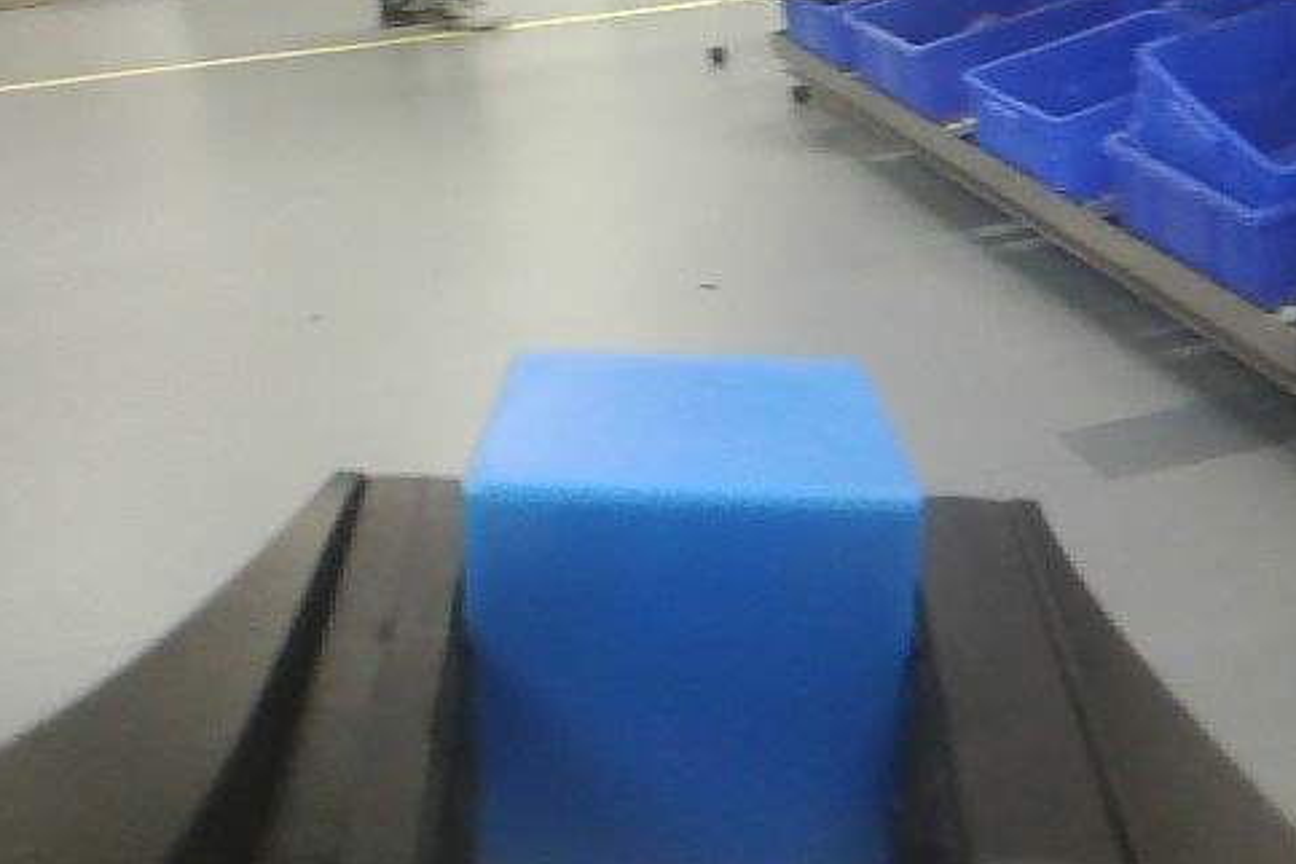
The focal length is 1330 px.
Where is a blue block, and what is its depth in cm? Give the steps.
Location: (693, 529)
Endpoints: (465, 616), (911, 624)
Apparent size = √((911 - 465)² + (624 - 616)²) = 446 px
Real size ≈ 3.4 cm
Depth = focal length × real size / apparent size = 1330 × 3.4 / 446 = 10.1 cm
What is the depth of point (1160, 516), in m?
1.728
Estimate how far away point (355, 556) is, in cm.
10.7
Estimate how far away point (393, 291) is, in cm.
251.9
